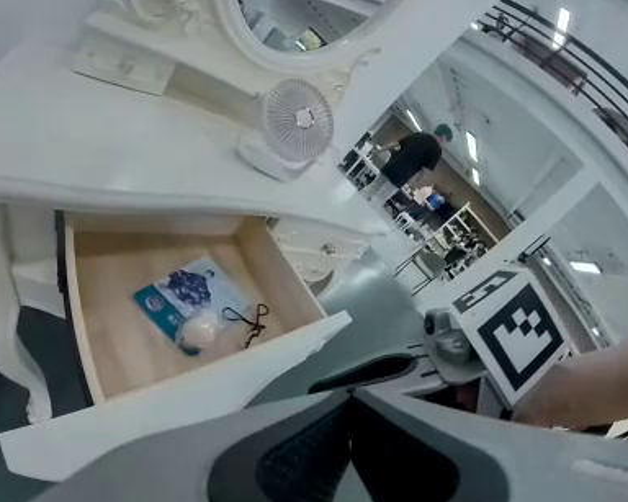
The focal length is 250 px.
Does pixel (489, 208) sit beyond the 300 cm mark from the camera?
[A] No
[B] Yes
[B]
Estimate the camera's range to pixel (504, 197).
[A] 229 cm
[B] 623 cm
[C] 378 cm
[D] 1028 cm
[C]
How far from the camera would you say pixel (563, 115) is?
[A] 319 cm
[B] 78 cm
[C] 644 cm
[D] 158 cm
[D]
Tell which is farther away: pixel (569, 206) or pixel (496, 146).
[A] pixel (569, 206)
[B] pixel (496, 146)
[B]
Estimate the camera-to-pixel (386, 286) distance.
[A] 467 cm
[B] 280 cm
[B]
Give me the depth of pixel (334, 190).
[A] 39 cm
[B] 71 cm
[B]
